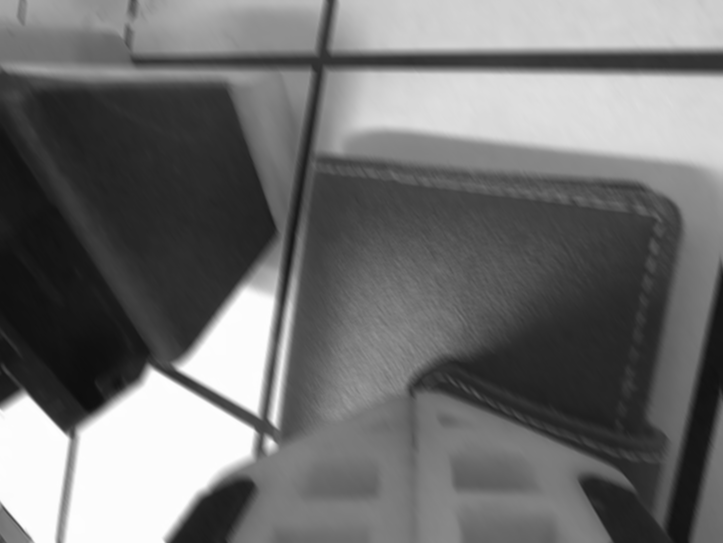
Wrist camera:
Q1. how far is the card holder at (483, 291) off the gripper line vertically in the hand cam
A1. 1.9 centimeters up

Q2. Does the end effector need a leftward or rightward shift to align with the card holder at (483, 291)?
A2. Right

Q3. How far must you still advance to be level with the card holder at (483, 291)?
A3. ~1.4 centimeters

